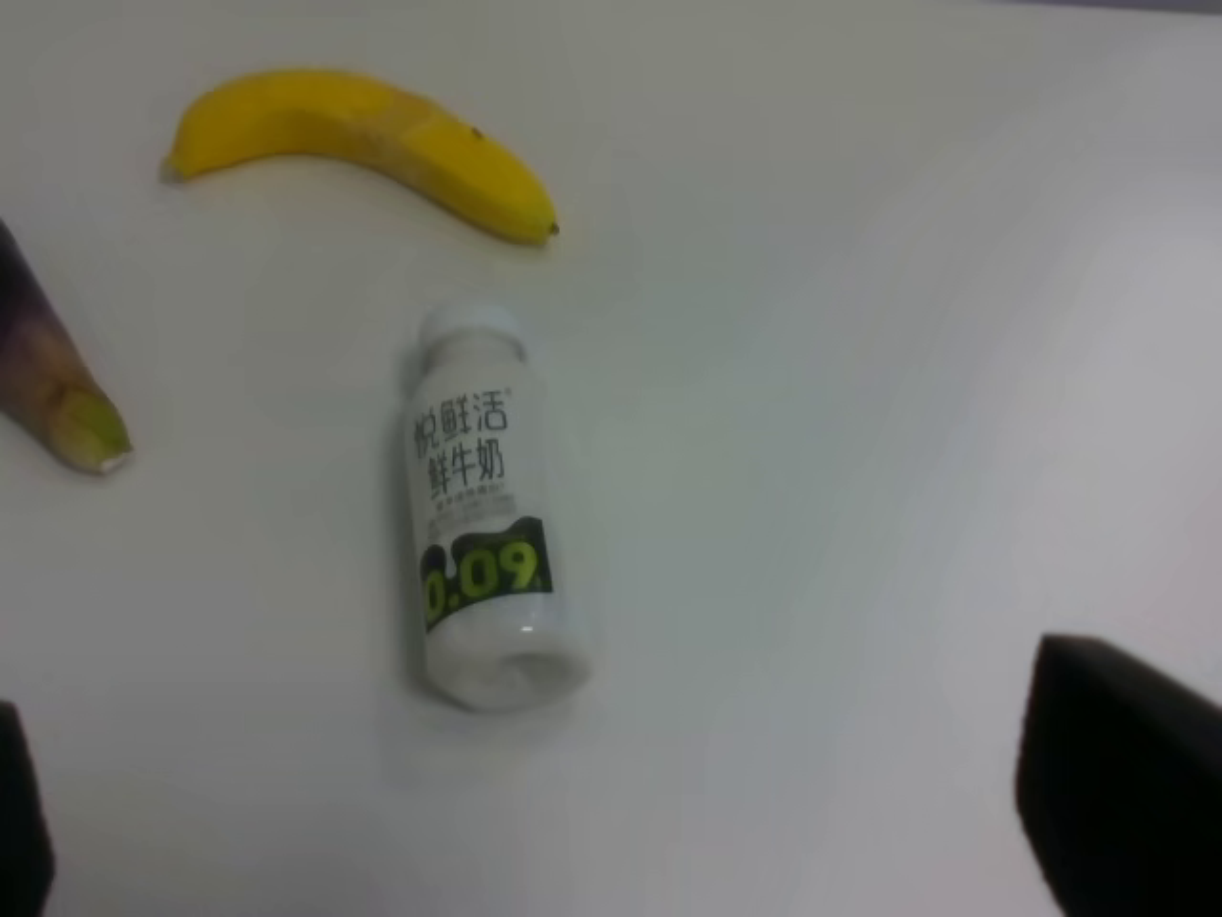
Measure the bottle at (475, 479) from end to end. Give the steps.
True size ~ 15.1 cm
Endpoints: (447, 304), (513, 708)
Apparent size = sqrt((513 - 447)**2 + (708 - 304)**2) = 409 px
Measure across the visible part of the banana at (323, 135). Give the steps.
True size ~ 15.0 cm
Endpoints: (188, 110), (533, 176)
Apparent size = sqrt((533 - 188)**2 + (176 - 110)**2) = 351 px
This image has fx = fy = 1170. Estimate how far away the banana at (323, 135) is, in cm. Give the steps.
Depth = focal length * true size / apparent size = 1170 * 15.0 / 351 = 50.0 cm
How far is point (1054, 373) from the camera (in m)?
0.473
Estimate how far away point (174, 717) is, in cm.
38.6
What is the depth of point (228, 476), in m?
0.438
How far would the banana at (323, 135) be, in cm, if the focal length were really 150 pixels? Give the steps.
Depth = focal length * true size / apparent size = 150 * 15.0 / 351 = 6.4 cm
